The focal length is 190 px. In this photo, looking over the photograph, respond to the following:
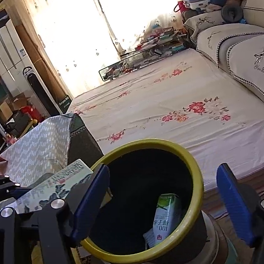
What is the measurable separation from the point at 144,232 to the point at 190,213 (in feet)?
0.945

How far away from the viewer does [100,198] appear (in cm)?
10.1

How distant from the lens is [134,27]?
93.49 inches

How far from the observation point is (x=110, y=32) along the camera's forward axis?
242.3cm

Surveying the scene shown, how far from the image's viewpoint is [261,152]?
68.0cm

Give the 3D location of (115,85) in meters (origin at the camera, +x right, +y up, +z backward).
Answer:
(-0.214, 0.553, -2.239)

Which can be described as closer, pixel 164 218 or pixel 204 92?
pixel 164 218

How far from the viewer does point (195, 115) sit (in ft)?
3.605

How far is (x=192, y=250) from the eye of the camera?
327mm

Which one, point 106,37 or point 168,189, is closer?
point 168,189

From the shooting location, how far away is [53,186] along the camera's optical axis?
222 mm

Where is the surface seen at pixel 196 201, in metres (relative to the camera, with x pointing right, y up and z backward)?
(0.079, -0.089, -0.219)

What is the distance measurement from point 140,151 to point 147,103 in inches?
45.82

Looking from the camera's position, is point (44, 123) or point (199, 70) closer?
point (44, 123)

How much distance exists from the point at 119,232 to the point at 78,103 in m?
2.163

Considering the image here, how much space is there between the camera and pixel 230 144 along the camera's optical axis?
80.7 cm

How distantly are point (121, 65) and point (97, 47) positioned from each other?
0.516 meters
